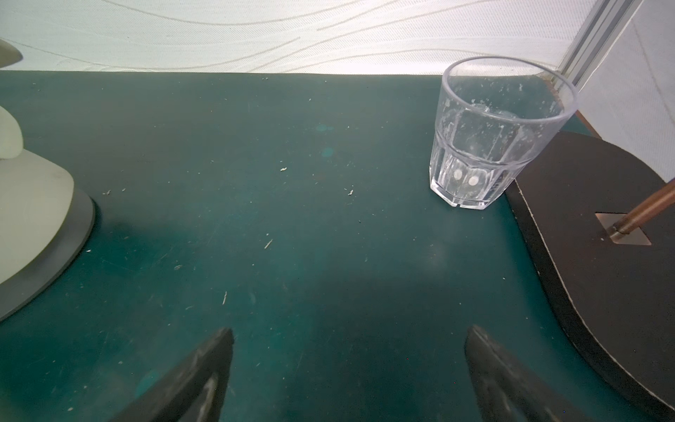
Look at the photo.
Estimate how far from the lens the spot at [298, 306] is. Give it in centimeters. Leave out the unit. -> 17.0
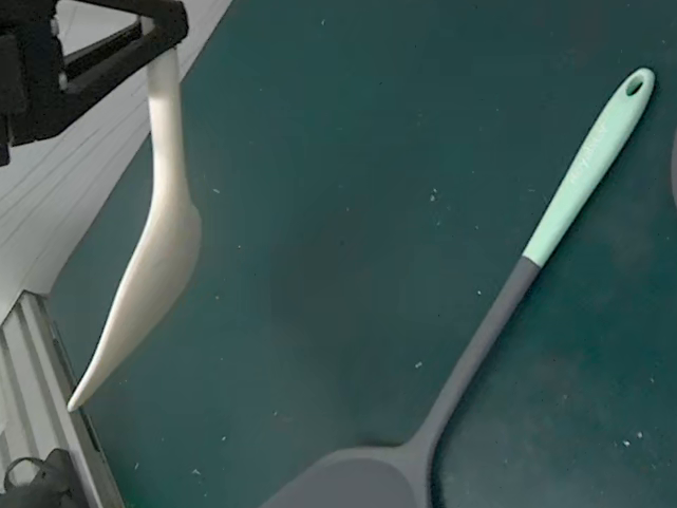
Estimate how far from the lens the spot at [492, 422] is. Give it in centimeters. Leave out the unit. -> 37.3
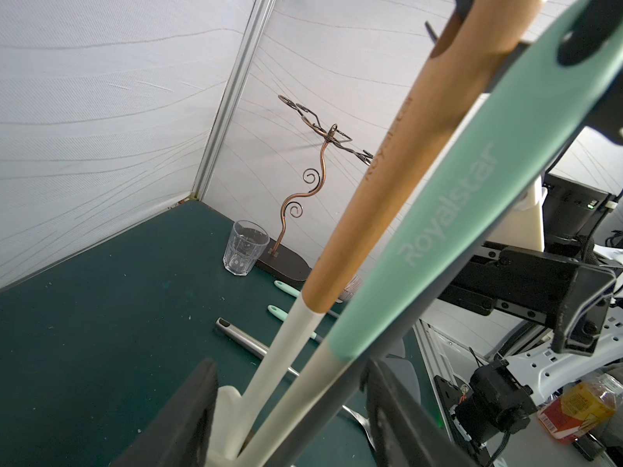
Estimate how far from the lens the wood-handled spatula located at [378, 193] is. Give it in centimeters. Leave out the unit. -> 8.0
